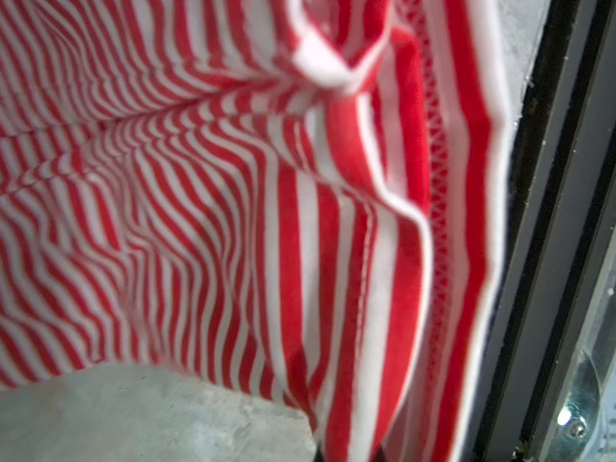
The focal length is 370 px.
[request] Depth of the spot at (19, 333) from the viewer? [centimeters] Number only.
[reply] 18
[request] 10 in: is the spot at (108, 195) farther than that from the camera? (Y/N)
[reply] N.
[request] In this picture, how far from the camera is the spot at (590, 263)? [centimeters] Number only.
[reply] 20
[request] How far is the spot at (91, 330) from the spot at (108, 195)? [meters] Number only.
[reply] 0.06
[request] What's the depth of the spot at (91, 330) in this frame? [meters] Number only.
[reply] 0.19
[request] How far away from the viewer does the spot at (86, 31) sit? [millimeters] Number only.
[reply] 143
